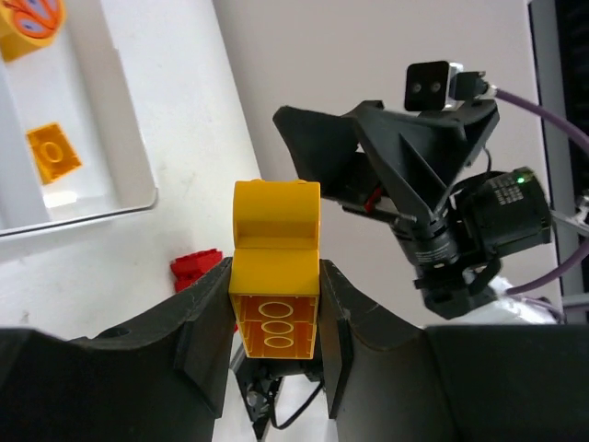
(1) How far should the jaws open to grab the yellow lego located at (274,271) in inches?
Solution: About 1.2 in.
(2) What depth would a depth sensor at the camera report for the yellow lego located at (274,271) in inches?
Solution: About 5.2 in.
